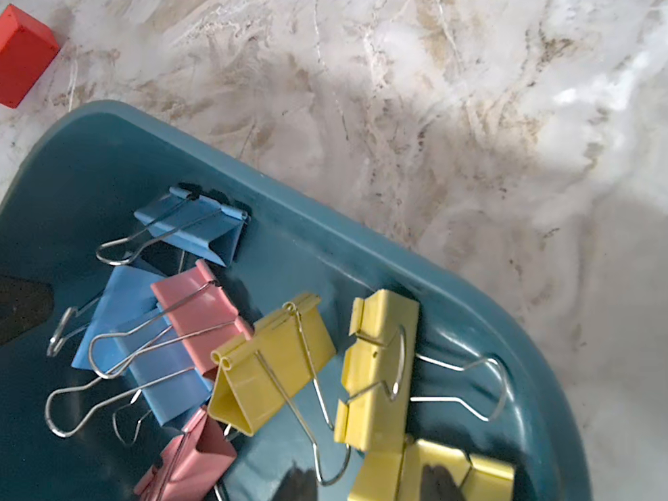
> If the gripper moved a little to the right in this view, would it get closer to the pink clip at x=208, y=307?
no
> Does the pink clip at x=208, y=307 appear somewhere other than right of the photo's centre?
yes
